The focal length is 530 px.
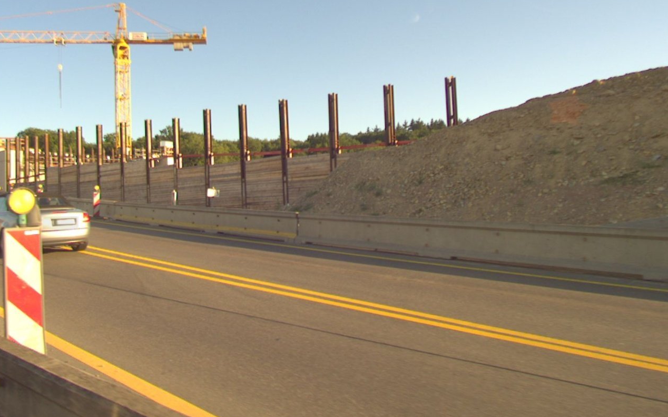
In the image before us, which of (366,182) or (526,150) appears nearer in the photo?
(526,150)

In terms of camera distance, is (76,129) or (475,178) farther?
(76,129)

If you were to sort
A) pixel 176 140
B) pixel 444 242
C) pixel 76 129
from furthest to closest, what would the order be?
pixel 76 129, pixel 176 140, pixel 444 242

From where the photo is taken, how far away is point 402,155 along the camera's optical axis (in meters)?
19.6

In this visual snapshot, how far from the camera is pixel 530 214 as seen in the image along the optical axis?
47.2 ft

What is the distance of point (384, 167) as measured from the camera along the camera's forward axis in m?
19.4

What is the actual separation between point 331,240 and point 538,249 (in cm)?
481

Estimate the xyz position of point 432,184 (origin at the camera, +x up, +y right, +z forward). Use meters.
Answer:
(0.78, 3.12, 17.51)

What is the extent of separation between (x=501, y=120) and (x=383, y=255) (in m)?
9.08

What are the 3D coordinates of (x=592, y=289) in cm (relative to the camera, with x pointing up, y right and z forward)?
(-113, 373, 825)

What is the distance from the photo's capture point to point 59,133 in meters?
42.1

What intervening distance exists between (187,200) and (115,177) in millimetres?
8450

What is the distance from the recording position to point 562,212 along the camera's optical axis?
1395 cm

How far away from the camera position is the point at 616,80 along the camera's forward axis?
1926 centimetres

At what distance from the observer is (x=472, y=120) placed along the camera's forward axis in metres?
21.1

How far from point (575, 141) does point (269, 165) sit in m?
16.4

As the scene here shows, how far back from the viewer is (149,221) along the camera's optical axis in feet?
64.5

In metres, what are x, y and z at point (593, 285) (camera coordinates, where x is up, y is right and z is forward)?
(-1.12, 3.87, 8.52)

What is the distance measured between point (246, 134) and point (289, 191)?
4.79 metres

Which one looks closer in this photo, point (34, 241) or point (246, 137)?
point (34, 241)

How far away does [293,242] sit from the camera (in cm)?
1371

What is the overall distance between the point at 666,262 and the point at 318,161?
63.3 ft

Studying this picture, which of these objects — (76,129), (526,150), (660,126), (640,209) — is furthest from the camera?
(76,129)
